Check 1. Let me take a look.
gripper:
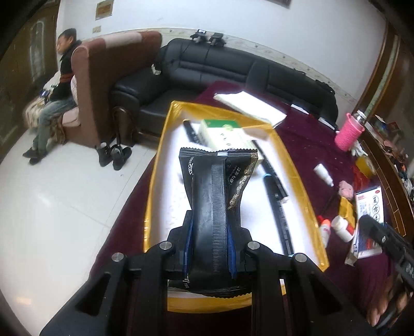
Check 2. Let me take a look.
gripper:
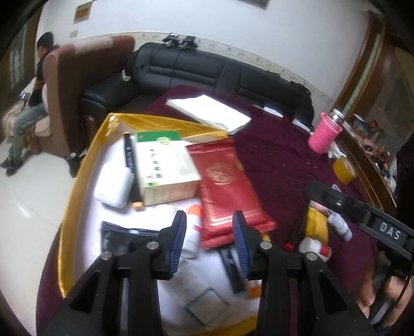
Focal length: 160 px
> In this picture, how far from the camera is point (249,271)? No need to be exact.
The estimated depth of point (249,271) from the camera is 6 cm.
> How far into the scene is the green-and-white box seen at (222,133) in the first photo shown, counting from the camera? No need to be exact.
The z-distance from the camera to the green-and-white box seen at (222,133) in the first photo shown is 23 cm.
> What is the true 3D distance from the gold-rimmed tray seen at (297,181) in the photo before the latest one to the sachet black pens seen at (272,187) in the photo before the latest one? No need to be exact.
The 3D distance between the gold-rimmed tray seen at (297,181) in the photo before the latest one and the sachet black pens seen at (272,187) in the photo before the latest one comes to 5 cm.
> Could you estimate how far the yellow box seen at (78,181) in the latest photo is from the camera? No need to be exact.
The yellow box seen at (78,181) in the latest photo lies at roughly 13 cm from the camera.
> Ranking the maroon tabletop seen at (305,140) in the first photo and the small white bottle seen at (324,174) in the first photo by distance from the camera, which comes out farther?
Of the maroon tabletop seen at (305,140) in the first photo and the small white bottle seen at (324,174) in the first photo, the one with the larger depth is the maroon tabletop.
